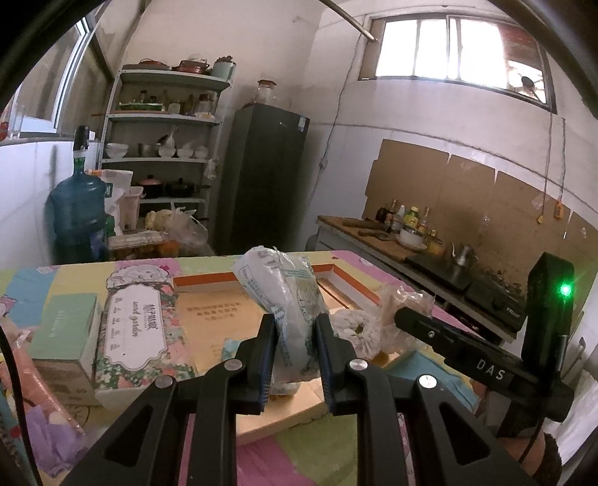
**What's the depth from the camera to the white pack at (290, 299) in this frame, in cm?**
10.8cm

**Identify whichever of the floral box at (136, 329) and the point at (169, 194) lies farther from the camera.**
the point at (169, 194)

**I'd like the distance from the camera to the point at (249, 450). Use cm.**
13.6cm

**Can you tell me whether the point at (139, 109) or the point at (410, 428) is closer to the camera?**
the point at (410, 428)

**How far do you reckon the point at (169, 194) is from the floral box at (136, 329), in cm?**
186.2cm

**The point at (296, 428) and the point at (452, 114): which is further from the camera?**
the point at (452, 114)

